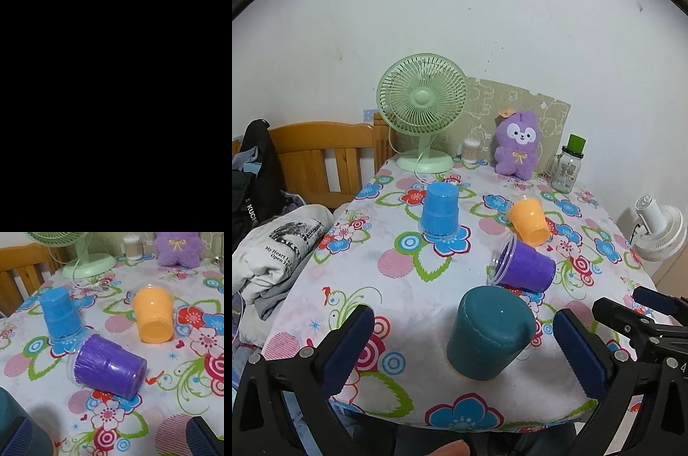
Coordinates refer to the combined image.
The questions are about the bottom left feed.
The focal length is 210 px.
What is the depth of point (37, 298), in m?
0.534
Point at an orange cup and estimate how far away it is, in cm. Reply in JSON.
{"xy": [152, 318], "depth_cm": 29.2}
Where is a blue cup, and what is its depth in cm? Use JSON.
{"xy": [61, 317], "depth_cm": 35.1}
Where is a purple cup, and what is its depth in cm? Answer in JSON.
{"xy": [110, 368], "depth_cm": 23.6}
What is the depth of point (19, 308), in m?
0.517
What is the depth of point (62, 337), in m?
0.374
